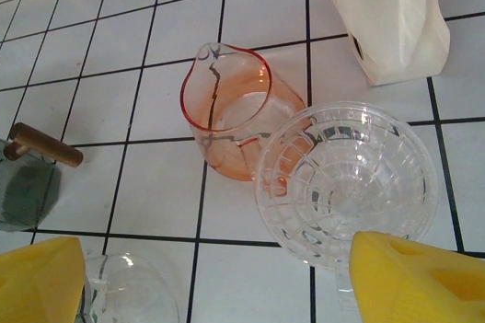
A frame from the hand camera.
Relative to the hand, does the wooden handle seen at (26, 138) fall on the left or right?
Easy: left.
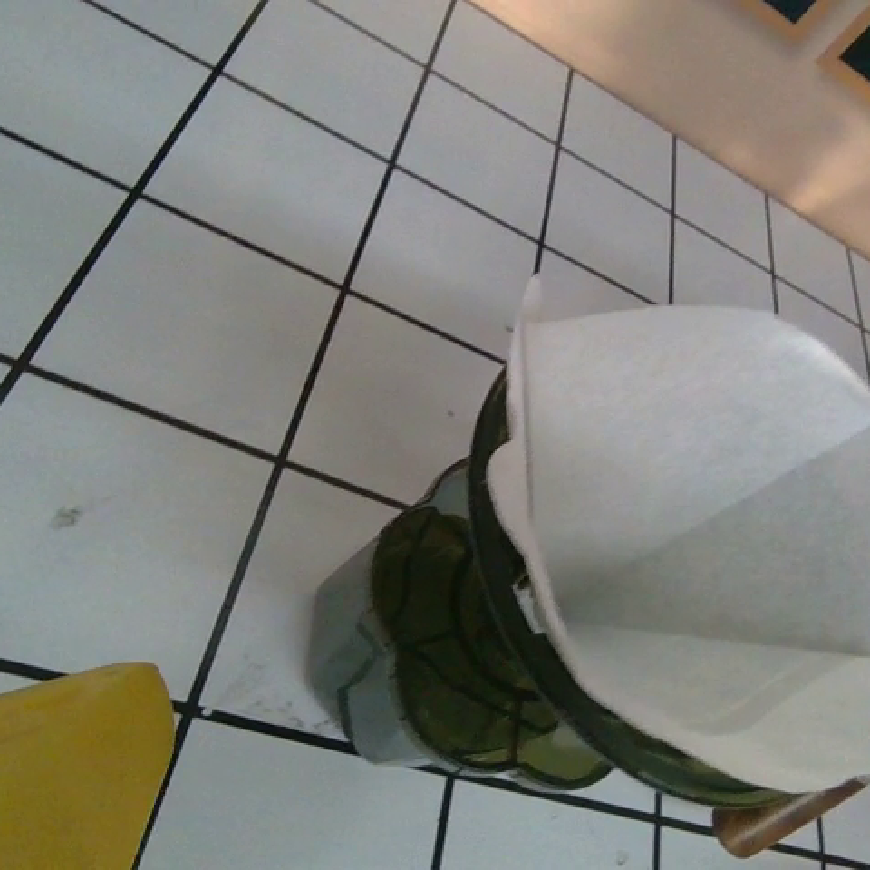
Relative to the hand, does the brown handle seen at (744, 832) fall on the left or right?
Easy: right.
